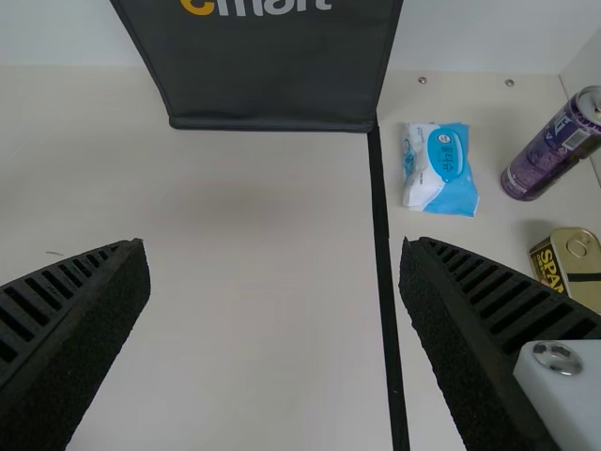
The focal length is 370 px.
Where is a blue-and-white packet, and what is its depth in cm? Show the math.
Location: (442, 170)
Edge pixels: (439, 124), (439, 213)
Size in pixels = 213 - 124 = 89 px
True size: about 11.8 cm
Depth = focal length * true size / size in pixels = 370 * 11.8 / 89 = 49.1 cm
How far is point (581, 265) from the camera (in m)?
0.412
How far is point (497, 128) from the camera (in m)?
0.550
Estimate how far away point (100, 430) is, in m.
0.375
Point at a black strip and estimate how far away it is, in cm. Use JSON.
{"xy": [385, 282], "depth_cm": 44.7}
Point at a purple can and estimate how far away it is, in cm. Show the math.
Location: (552, 151)
Edge pixels: (542, 129), (578, 162)
Size in pixels = sqrt((578 - 542)^2 + (162 - 129)^2) = 49 px
True size: about 5.3 cm
Depth = focal length * true size / size in pixels = 370 * 5.3 / 49 = 40.0 cm
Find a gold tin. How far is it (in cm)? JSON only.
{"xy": [575, 263], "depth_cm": 41.3}
